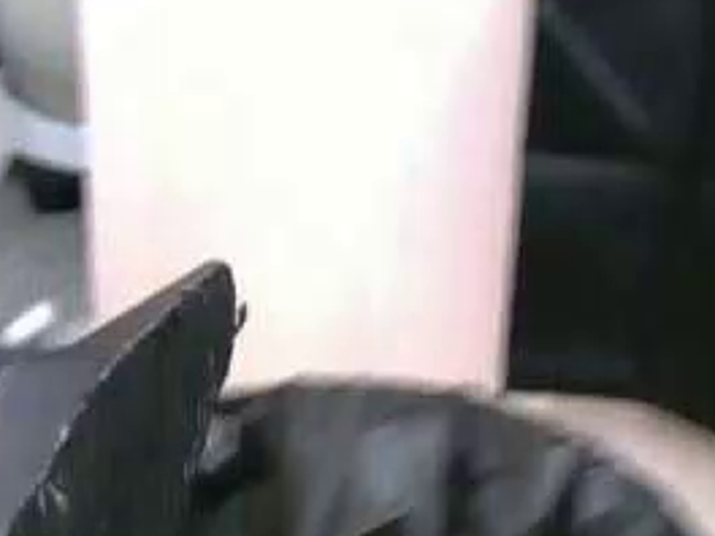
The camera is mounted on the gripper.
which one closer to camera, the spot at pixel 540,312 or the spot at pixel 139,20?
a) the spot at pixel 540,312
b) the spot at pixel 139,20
a
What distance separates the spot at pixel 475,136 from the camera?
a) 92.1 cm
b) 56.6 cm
b
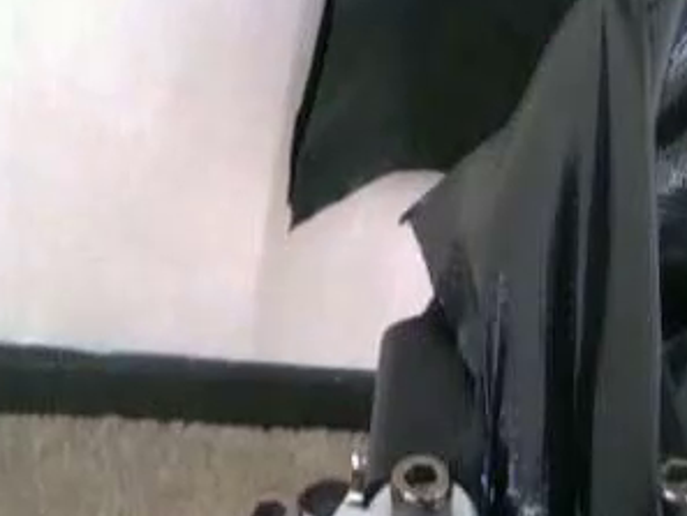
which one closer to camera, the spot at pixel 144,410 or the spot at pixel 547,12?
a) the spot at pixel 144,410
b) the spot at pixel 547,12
b
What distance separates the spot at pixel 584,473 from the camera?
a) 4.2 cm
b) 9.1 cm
b
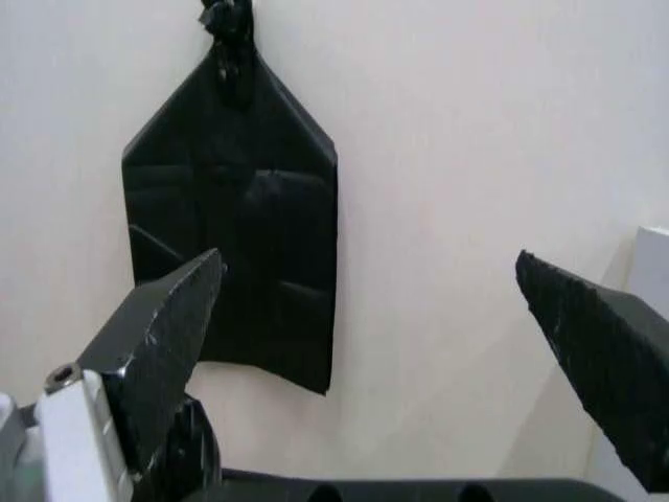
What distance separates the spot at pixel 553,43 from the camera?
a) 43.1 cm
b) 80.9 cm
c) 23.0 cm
a
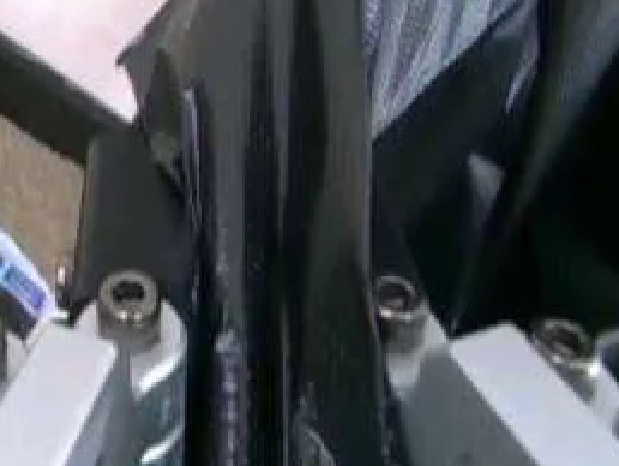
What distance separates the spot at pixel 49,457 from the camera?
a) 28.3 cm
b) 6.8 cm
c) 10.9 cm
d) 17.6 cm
b
